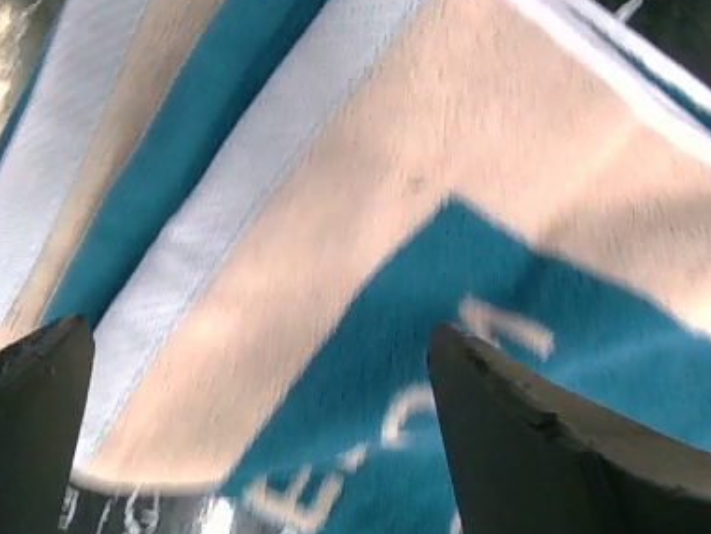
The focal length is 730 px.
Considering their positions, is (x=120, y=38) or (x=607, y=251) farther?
(x=607, y=251)

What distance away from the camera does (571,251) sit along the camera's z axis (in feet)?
0.686

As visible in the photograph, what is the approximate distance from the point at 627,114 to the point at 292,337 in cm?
10.9

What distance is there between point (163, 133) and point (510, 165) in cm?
9.1

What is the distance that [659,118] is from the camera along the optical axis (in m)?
0.207

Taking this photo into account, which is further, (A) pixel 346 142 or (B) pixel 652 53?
(B) pixel 652 53

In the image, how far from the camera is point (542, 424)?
0.097 meters

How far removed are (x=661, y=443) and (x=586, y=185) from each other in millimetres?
123

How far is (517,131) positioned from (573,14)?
3.8cm

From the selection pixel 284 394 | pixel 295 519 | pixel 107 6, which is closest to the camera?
pixel 107 6

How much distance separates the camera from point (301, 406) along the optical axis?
202 millimetres

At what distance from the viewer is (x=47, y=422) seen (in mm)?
117

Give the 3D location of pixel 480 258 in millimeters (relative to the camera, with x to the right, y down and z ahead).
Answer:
(34, -2, 205)

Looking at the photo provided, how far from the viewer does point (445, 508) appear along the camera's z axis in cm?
24.0

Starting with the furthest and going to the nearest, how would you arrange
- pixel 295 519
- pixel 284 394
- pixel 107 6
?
1. pixel 295 519
2. pixel 284 394
3. pixel 107 6

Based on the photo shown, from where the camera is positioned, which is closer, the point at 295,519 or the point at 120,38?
the point at 120,38

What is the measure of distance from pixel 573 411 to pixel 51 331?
8.9 cm

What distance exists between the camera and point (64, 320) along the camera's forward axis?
5.39 inches

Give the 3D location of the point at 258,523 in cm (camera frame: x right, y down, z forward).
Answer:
(-3.5, 9.3, 26.2)

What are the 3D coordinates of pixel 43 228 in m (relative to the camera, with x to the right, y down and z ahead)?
(-0.083, -0.010, 0.185)

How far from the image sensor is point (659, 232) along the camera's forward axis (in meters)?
0.216

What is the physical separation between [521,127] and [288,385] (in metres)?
0.093

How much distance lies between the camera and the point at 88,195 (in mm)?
184
